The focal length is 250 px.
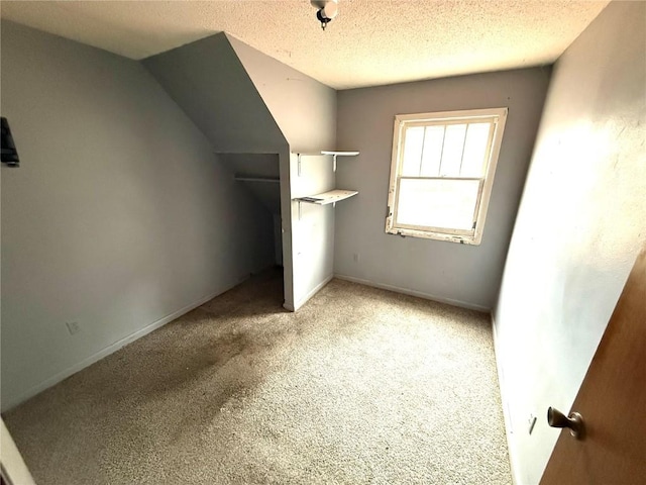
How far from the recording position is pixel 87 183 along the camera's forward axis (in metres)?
1.79

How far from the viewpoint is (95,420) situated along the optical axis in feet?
5.07

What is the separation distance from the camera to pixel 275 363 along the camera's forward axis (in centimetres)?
202

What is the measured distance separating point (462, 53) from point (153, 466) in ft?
10.4

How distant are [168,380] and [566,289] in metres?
2.45

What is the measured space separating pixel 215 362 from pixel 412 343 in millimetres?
1676

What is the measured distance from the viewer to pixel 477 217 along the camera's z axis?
8.32ft

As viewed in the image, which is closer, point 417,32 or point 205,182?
point 417,32

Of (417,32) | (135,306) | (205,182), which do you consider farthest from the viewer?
(205,182)

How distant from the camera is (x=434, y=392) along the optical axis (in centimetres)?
177

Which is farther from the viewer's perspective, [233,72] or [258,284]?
[258,284]

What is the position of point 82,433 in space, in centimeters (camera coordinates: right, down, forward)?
(-141, 112, 147)

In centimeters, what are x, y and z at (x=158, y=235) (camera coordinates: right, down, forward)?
(-150, -6, 230)

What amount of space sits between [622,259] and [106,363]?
3011 millimetres

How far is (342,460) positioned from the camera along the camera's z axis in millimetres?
1354

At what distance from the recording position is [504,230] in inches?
97.0

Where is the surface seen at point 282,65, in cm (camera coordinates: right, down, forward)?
(-33, -141, 201)

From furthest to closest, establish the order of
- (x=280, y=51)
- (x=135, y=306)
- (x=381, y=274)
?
(x=381, y=274)
(x=135, y=306)
(x=280, y=51)

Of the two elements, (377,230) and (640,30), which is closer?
(640,30)

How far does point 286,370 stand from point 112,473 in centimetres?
105

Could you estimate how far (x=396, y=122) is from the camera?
2605mm

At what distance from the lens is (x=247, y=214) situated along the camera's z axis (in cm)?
322

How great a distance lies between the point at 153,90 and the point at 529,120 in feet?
10.3
